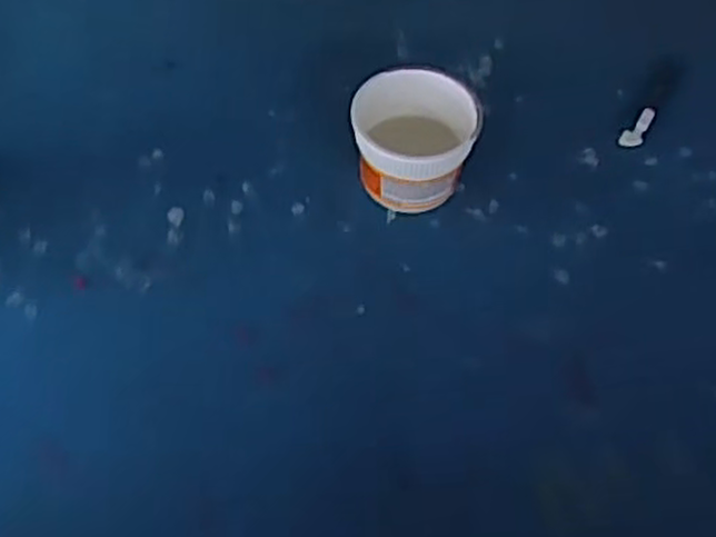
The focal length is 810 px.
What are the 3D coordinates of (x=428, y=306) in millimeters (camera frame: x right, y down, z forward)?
(51, 28, 596)

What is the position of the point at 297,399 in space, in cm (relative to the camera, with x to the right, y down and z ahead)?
(-4.2, 9.0, 55.9)

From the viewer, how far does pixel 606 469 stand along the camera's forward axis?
53.5 cm

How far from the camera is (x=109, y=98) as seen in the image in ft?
2.368

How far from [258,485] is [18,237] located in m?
0.274

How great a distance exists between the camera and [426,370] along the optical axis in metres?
0.567

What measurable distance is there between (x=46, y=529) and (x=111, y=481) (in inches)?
1.88

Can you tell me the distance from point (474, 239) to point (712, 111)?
0.255 metres

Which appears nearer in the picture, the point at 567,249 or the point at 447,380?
the point at 447,380

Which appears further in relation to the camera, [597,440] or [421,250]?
[421,250]

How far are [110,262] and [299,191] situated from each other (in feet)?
0.516

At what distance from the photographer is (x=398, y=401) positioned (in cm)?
55.6

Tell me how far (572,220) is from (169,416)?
13.51 inches

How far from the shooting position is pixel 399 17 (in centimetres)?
77.0

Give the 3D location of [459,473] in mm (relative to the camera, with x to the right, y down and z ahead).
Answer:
(66, 134, 532)

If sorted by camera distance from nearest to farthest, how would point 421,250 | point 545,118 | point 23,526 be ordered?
point 23,526 < point 421,250 < point 545,118

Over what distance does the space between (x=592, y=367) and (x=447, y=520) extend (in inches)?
5.94

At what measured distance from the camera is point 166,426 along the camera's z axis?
21.53 inches

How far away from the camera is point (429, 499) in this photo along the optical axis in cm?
52.6

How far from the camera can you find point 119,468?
530 millimetres

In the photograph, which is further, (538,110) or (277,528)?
(538,110)

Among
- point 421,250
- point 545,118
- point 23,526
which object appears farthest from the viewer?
point 545,118

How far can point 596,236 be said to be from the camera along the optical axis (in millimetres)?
639
